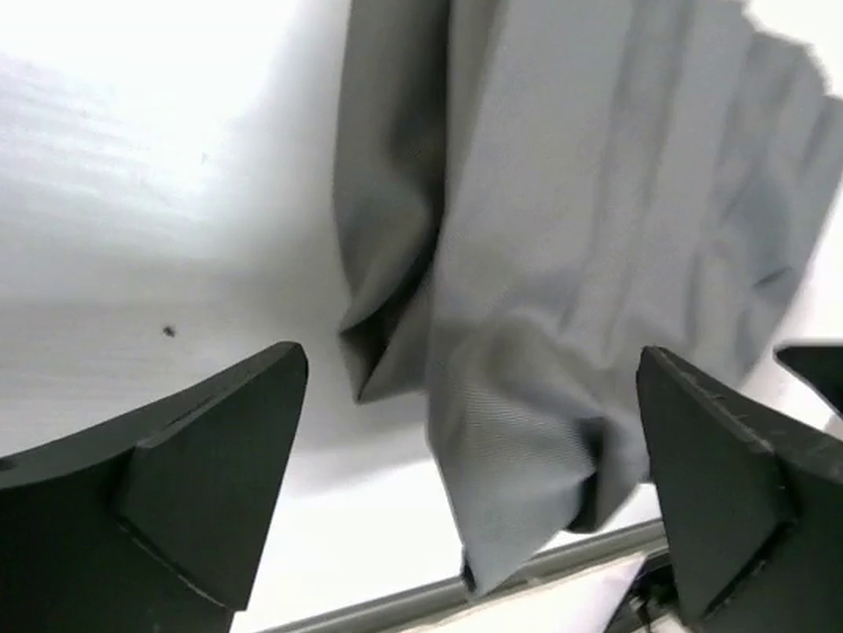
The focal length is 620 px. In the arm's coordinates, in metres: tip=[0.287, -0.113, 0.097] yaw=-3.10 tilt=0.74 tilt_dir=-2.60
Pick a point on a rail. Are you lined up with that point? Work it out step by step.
Rail: at (394, 614)
Where the gripper would land if lowered vertically: (313, 230)
Error right in the picture: about 0.011 m
Error up in the picture: about -0.250 m
Picture right, in the arm's axes = (cos(yaw), sin(yaw)) = (cos(-3.10), sin(-3.10)) = (-0.999, -0.042)
Picture up, in the arm's axes = (-sin(yaw), cos(yaw)) = (0.042, -0.999)
Move = error right * picture right + error up * picture up = 0.011 * (-0.999, -0.042) + (-0.250) * (0.042, -0.999) = (-0.021, 0.249) m
Goal = tip + move = (0.287, -0.113) + (-0.021, 0.249) = (0.266, 0.136) m
Length of the move = sqrt((-0.021)^2 + 0.249^2) = 0.250 m
Lined up (within 0.02 m)? 0.250 >= 0.02, so no
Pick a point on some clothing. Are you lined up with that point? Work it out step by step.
Clothing: at (597, 189)
Where the gripper would land if lowered vertically: (313, 230)
Error right in the picture: about 0.079 m
Error up in the picture: about 0.013 m
Picture right, in the arm's axes = (cos(yaw), sin(yaw)) = (cos(-3.10), sin(-3.10)) = (-0.999, -0.042)
Picture up, in the arm's axes = (-sin(yaw), cos(yaw)) = (0.042, -0.999)
Move = error right * picture right + error up * picture up = 0.079 * (-0.999, -0.042) + 0.013 * (0.042, -0.999) = (-0.078, -0.016) m
Goal = tip + move = (0.287, -0.113) + (-0.078, -0.016) = (0.209, -0.129) m
Length of the move = sqrt((-0.078)^2 + (-0.016)^2) = 0.080 m
Lined up (within 0.02 m)? 0.080 >= 0.02, so no
